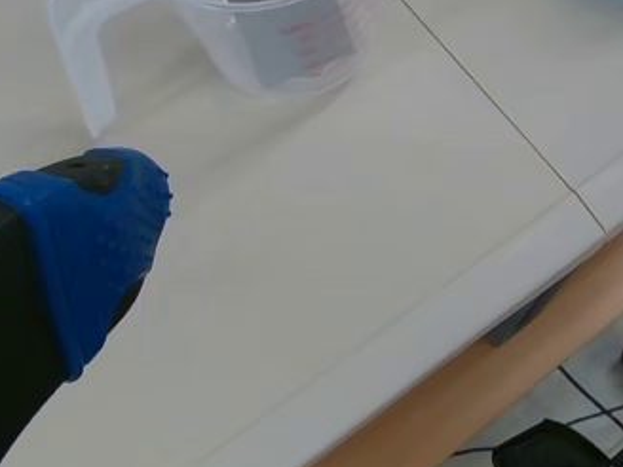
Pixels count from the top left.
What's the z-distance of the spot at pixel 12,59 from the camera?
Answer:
0.340 m.
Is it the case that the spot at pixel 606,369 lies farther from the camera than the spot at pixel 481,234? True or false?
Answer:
True.
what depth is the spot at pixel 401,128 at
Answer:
0.317 m.
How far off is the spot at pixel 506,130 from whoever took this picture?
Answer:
0.313 m.
